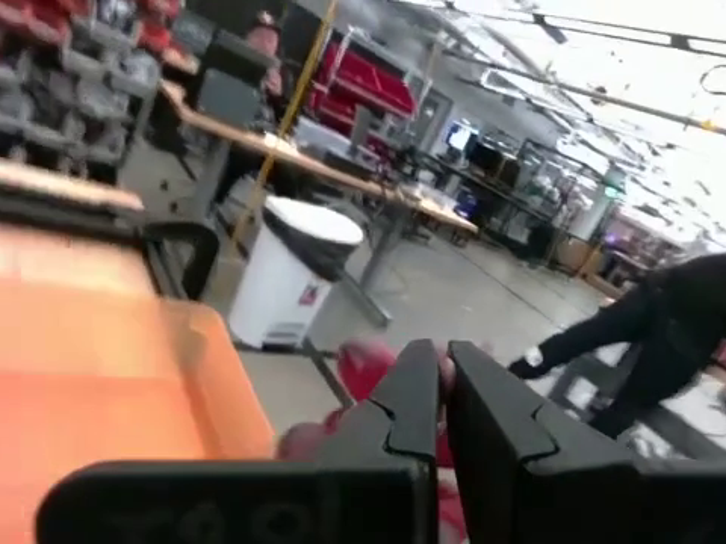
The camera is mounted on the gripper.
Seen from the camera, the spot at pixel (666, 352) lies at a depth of 189 centimetres.
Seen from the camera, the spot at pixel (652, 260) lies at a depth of 446 centimetres.
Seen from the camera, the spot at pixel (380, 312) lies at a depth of 299 centimetres.
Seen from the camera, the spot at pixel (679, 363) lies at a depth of 186 centimetres.
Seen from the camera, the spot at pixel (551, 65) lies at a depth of 475 centimetres.
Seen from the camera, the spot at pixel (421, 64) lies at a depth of 505 centimetres.
